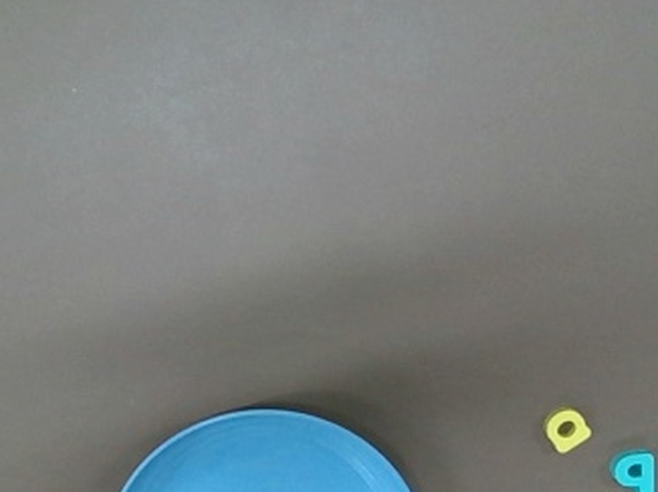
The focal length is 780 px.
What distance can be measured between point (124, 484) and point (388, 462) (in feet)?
0.547

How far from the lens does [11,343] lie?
1.521 ft

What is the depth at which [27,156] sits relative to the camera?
0.455 m

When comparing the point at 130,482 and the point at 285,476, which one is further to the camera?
the point at 285,476

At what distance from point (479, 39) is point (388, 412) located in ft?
0.750

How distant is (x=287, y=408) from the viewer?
479mm

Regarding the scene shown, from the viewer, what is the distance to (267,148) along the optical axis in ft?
1.524

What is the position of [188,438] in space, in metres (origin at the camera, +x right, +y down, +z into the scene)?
(-0.085, 0.117, 0.462)

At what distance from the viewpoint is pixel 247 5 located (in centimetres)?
45.6

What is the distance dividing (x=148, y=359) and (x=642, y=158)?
1.053 ft

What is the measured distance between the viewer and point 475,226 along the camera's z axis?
47.7 cm

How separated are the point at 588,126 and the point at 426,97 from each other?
9.8 cm

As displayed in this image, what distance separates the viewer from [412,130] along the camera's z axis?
469 millimetres

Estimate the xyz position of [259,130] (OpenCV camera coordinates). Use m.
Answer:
(-0.041, -0.067, 0.463)

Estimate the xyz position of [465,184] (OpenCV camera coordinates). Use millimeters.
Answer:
(80, -36, 475)

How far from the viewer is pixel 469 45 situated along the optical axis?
467 mm

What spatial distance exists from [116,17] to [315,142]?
134 mm

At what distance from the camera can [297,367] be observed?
0.477 m

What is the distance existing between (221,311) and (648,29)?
0.300 meters

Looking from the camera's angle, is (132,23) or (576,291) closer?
(132,23)
